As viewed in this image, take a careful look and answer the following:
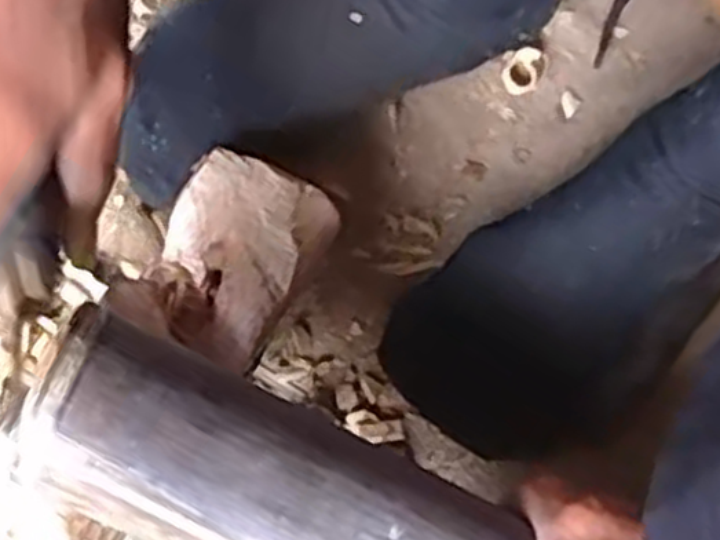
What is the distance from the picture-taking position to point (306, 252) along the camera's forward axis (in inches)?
18.76

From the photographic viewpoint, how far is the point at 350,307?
517 mm

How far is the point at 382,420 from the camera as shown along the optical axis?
1.640ft

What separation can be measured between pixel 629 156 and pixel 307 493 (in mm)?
220

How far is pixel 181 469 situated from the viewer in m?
0.363

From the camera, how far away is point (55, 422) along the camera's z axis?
1.172 ft

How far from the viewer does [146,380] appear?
37.0cm

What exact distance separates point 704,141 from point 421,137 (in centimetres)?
14.9

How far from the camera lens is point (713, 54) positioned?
1.931ft

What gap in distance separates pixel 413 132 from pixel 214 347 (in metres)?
0.163

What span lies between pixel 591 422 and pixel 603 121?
6.56 inches

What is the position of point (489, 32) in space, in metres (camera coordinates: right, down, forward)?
(0.061, -0.115, 0.533)

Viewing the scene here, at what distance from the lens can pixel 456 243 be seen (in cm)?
54.0

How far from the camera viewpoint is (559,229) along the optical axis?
1.607 feet

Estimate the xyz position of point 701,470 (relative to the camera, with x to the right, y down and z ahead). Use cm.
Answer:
(7.7, 4.6, 24.7)

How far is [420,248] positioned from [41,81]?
0.246 meters

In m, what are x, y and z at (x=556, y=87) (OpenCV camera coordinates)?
(0.101, -0.095, 0.576)

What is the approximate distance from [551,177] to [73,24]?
0.297 metres
